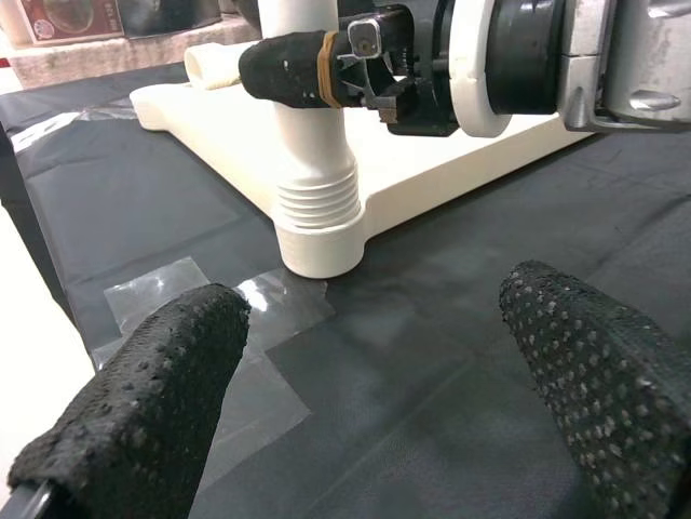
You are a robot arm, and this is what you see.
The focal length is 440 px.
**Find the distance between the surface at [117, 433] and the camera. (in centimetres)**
Somewhere near 5.5 centimetres.

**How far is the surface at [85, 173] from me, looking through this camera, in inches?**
17.5 inches, roughly.

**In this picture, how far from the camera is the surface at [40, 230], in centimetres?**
Roughly 36.1 centimetres.

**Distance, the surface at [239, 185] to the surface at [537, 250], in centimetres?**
Approximately 24.4 centimetres.

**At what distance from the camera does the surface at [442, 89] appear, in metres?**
I'd say 0.169 metres.

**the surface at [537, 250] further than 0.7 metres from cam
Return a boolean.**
False

